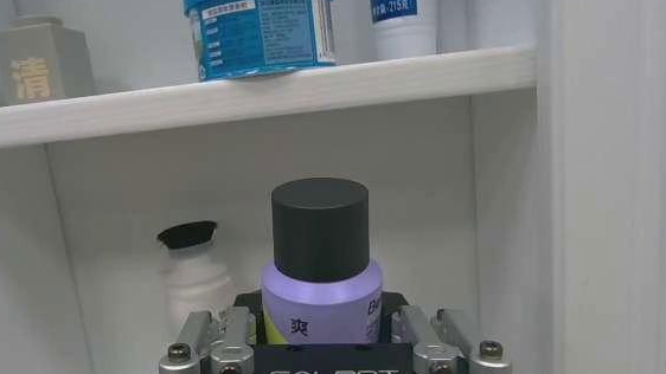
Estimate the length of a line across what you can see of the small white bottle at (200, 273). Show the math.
Real span ~ 4.1 cm
Endpoints: (163, 280), (228, 268)
Span in the image = sqrt((228 - 163)**2 + (280 - 268)**2) = 66 px
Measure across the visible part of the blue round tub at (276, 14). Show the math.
Real span ~ 6.1 cm
Endpoints: (191, 26), (331, 8)
Span in the image = sqrt((331 - 191)**2 + (26 - 8)**2) = 141 px
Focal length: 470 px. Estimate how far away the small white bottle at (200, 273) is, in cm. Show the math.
Distance from the camera = focal length * real span / span in the image = 470 * 4.1 / 66 = 29.2 cm
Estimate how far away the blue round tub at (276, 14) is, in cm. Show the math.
Distance from the camera = focal length * real span / span in the image = 470 * 6.1 / 141 = 20.3 cm
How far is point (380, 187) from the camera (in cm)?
28.4
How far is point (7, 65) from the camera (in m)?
0.233
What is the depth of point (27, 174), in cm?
26.3
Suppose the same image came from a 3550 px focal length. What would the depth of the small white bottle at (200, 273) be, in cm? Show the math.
Distance from the camera = focal length * real span / span in the image = 3550 * 4.1 / 66 = 220.5 cm
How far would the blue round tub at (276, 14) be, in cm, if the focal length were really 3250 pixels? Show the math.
Distance from the camera = focal length * real span / span in the image = 3250 * 6.1 / 141 = 140.6 cm
